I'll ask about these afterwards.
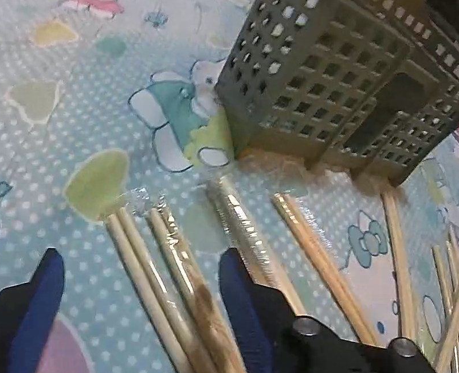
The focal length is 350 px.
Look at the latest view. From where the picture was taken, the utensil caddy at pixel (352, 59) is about 17.0 centimeters away.
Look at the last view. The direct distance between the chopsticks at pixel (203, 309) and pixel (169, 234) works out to 3.5 centimeters.
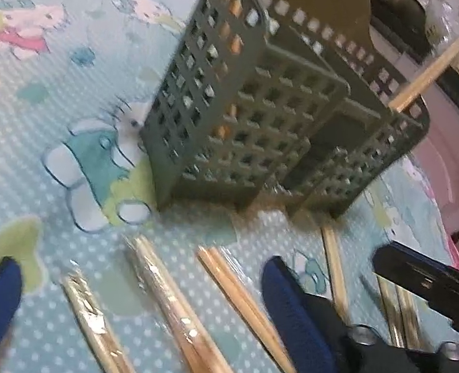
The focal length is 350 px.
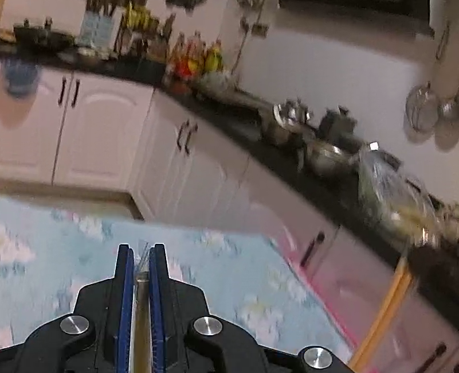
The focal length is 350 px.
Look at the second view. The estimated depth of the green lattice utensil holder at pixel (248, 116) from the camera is 16.7 centimeters.
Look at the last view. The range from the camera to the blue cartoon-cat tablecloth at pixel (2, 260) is 45.2 centimeters.
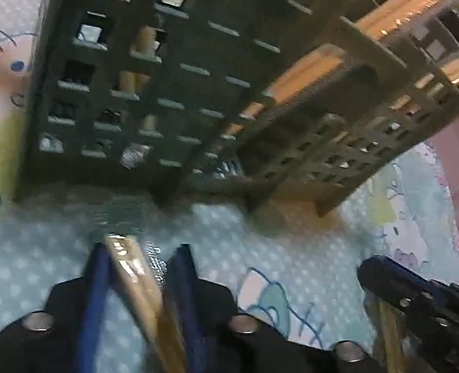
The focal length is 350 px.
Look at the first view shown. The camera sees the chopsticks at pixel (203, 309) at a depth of 13.5 centimeters.
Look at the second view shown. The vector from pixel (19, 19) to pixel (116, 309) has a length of 25.0 centimeters.
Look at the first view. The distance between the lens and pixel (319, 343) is 7.6 centimeters.
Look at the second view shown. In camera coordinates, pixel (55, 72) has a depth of 21.6 centimeters.
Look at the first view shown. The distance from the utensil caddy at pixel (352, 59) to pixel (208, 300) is 13.6 centimeters.
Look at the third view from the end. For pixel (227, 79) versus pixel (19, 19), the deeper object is pixel (19, 19).
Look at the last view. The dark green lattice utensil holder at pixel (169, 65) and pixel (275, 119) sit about 5.8 centimeters from each other.
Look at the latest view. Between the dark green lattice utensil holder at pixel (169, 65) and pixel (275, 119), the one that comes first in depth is the dark green lattice utensil holder at pixel (169, 65).
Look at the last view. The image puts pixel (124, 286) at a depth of 11.1 centimeters.
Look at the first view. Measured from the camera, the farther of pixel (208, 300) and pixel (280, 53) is pixel (280, 53).
